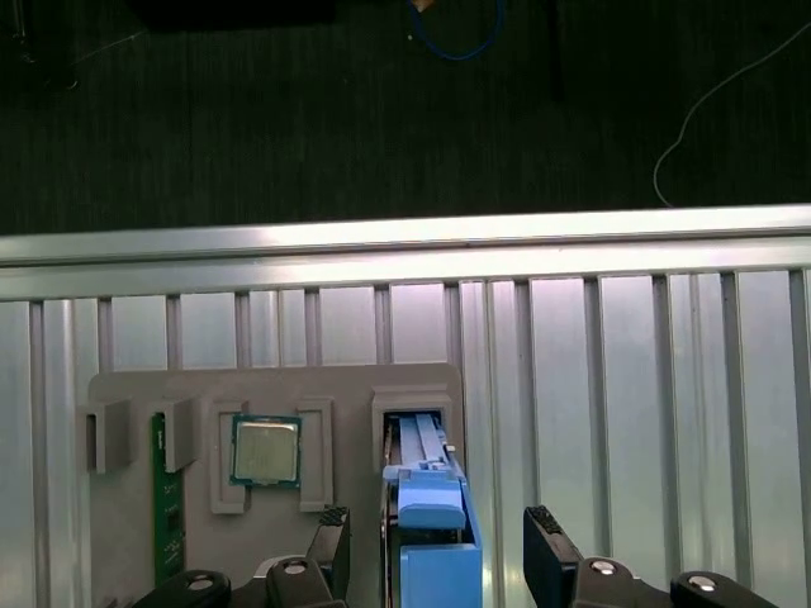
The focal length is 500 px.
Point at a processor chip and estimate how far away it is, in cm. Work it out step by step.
Pixel: (268, 449)
Edge pixels: (264, 486), (266, 416)
Span in the image = sqrt((266 - 264)^2 + (486 - 416)^2) = 70 px
True span: about 3.6 cm
Distance = focal length * true span / span in the image = 500 * 3.6 / 70 = 25.7 cm
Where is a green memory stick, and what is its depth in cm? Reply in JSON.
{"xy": [160, 508], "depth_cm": 24.9}
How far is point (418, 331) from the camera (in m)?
0.280
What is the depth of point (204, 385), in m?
0.272
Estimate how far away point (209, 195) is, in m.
1.118
